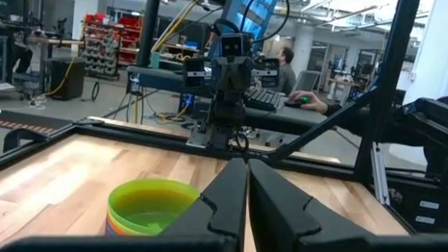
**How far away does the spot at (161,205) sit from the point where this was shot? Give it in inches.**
Approx. 15.8 in

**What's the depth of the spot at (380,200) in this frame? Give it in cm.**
Approx. 67.6 cm

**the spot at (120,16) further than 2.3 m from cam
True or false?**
True

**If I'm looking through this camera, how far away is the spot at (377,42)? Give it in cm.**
Approx. 456.7 cm

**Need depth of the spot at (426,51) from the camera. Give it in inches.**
Approx. 125.7 in

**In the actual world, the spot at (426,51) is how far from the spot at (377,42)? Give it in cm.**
Approx. 146.0 cm

